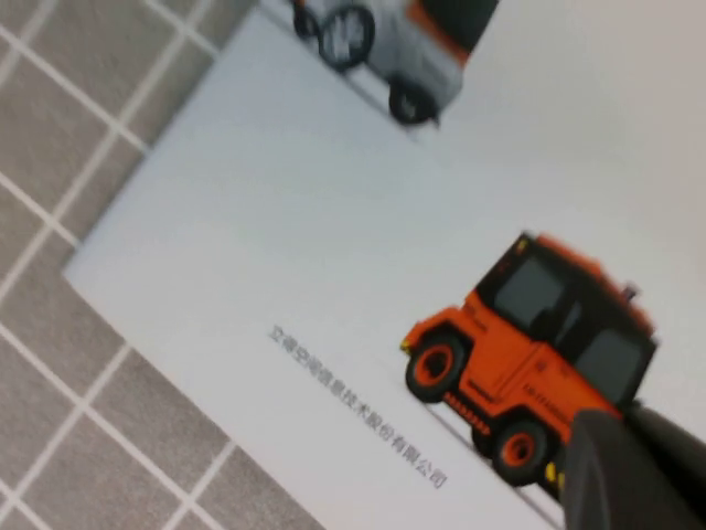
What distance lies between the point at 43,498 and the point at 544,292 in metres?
0.183

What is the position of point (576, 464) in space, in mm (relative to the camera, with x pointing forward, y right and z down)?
(112, 37, 31)

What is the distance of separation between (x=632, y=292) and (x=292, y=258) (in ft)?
0.358

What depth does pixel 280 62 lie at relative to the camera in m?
0.226

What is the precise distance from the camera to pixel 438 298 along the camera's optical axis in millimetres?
218

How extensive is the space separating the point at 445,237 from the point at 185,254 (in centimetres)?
8.8

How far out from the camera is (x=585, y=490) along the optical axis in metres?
0.106

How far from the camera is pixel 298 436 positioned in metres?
0.222

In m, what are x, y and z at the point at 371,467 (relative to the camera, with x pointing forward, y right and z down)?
(0.218, 0.007, 0.061)

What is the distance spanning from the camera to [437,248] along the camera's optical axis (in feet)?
0.717

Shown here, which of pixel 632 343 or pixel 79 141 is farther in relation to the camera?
pixel 79 141

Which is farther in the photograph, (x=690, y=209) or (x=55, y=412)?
(x=55, y=412)

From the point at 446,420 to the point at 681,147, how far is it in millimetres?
113

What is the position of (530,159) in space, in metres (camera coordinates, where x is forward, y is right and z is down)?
(0.215, 0.057, -0.038)

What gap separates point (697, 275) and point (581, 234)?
37 mm

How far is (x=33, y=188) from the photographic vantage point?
240 mm

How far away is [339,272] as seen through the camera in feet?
0.729

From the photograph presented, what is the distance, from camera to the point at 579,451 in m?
0.111

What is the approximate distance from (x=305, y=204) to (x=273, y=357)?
0.052 m

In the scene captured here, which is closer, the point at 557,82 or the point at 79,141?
the point at 557,82

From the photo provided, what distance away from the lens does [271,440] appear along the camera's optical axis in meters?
0.223
